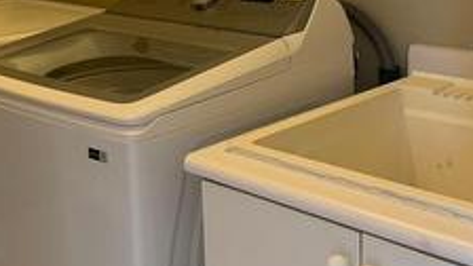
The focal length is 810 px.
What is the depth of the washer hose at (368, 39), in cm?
190.1
